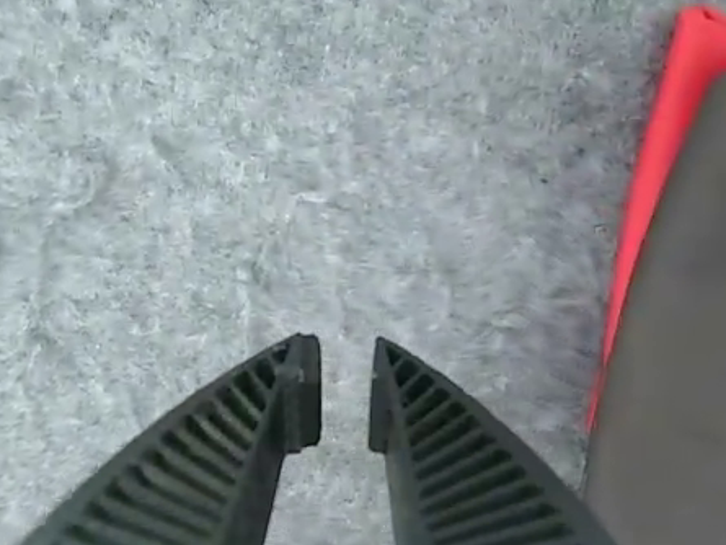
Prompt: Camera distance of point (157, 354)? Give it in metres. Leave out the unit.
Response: 0.251

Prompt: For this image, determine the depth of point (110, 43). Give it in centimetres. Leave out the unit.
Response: 23.0

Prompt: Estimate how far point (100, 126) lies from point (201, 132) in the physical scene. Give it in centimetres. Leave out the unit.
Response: 3.2

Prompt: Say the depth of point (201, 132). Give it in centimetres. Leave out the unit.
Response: 23.7

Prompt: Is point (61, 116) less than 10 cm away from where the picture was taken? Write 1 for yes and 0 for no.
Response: 0

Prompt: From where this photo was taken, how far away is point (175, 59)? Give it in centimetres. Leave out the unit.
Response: 23.2

